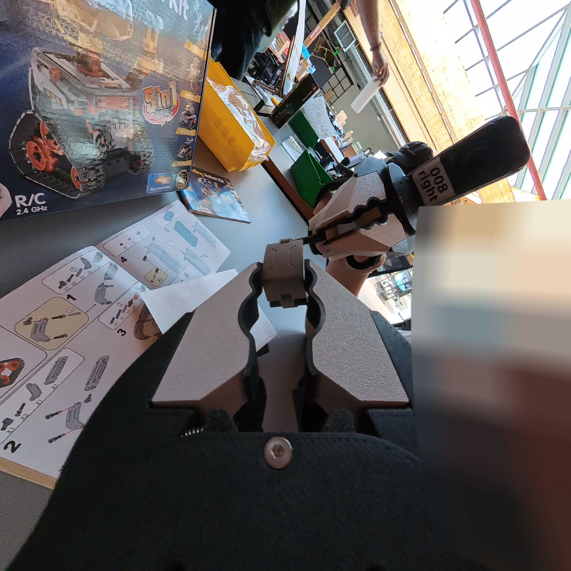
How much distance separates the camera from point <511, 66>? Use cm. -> about 483.8cm
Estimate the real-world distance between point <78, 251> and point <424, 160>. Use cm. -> about 127.2cm
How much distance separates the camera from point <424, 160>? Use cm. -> about 106.0cm
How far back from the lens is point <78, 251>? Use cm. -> about 23.8cm
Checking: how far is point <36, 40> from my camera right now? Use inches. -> about 6.5in
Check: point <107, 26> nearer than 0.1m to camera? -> no
